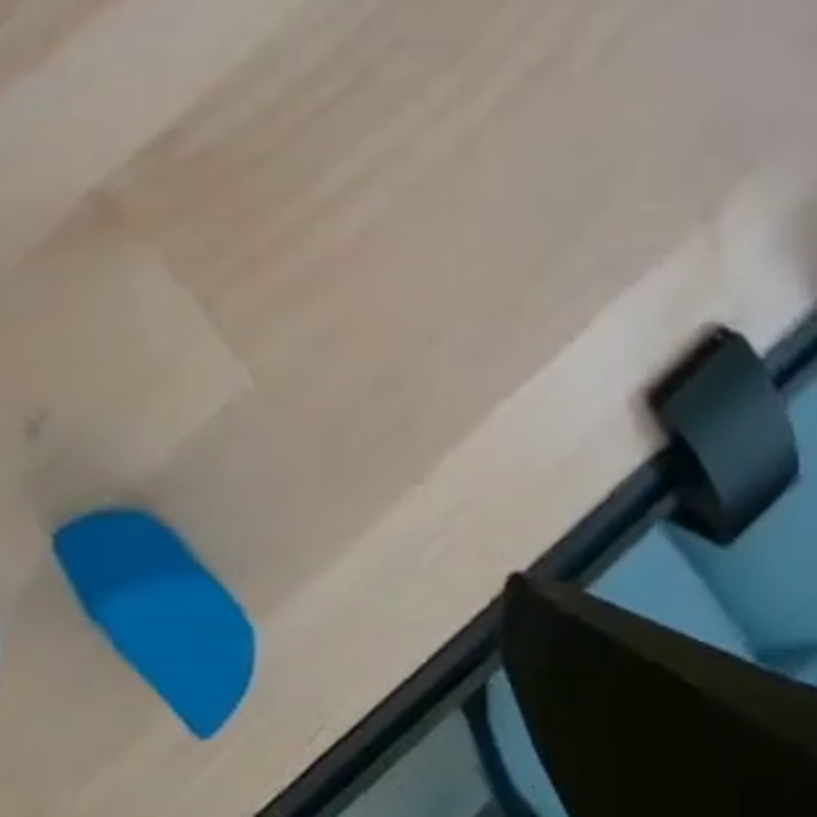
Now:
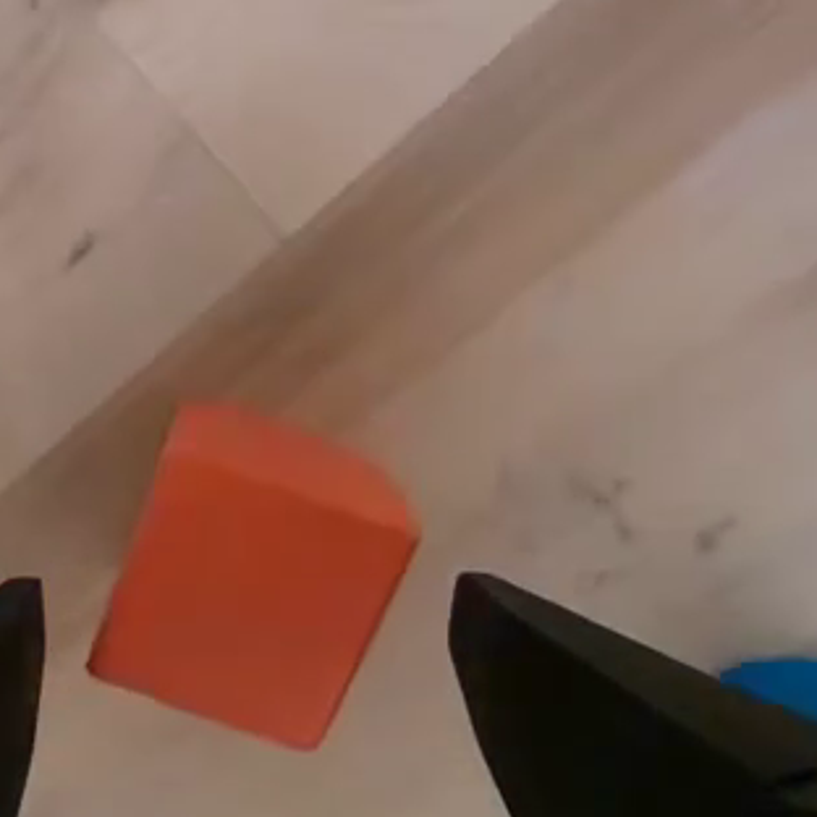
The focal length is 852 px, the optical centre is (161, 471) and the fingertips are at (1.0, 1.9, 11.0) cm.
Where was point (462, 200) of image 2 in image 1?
out of view
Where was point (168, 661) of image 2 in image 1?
out of view
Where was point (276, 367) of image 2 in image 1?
out of view
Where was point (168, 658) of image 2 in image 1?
out of view
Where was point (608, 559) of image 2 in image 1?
out of view
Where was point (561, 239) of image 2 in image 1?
out of view
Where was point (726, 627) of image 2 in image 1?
[58, 491]
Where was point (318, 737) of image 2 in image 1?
out of view
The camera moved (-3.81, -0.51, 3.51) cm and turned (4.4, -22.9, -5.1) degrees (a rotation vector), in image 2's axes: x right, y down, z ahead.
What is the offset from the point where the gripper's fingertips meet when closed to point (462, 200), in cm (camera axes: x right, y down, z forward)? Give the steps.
Same point in image 1: out of view, so can't triangulate
Estimated depth ≈ 10.9 cm
Right of the camera = (x - centre x) × depth / focal length = (462 - 161) × 10.9 / 852 = 3.9 cm
Down from the camera = (y - centre y) × depth / focal length = (200 - 471) × 10.9 / 852 = -3.5 cm
Offset = (right, down, depth) - fingertips = (3.9, -3.5, 10.9) - (1.0, 1.9, 11.0) = (2.9, -5.4, -0.1) cm
Between the fingers? no
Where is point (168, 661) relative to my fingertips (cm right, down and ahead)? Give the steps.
Same point in image 1: out of view, so can't triangulate
Estimated depth ≈ 9.7 cm
Right of the camera = (x - centre x) × depth / focal length = (168 - 161) × 9.7 / 852 = 0.1 cm
Down from the camera = (y - centre y) × depth / focal length = (661 - 471) × 9.7 / 852 = 2.2 cm
Offset = (right, down, depth) - fingertips = (0.1, 2.2, 9.7) - (1.0, 1.9, 11.0) = (-0.9, 0.3, -1.3) cm
Between the fingers? yes
